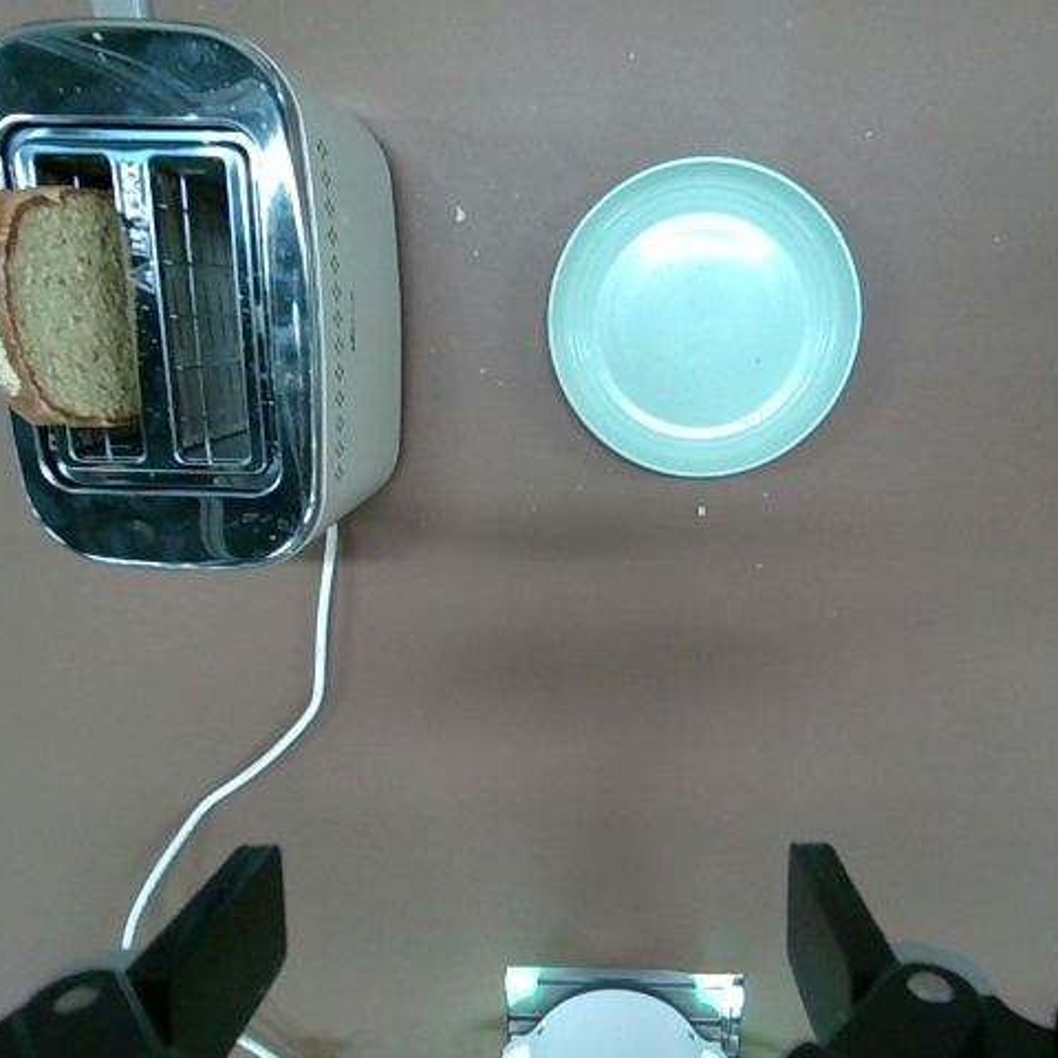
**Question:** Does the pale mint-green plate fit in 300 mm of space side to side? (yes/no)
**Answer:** yes

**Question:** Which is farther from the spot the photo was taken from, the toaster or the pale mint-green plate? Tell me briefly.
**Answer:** The pale mint-green plate, it's more distant.

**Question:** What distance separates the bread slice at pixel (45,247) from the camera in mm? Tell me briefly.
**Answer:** I'd estimate 364 mm.

